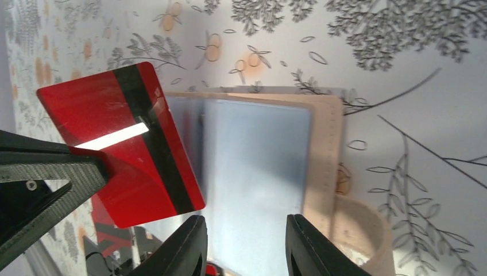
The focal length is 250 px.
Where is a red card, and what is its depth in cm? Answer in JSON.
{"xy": [107, 108], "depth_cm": 11.3}
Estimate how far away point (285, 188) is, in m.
0.112
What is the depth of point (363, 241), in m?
0.098
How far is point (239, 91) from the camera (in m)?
0.130
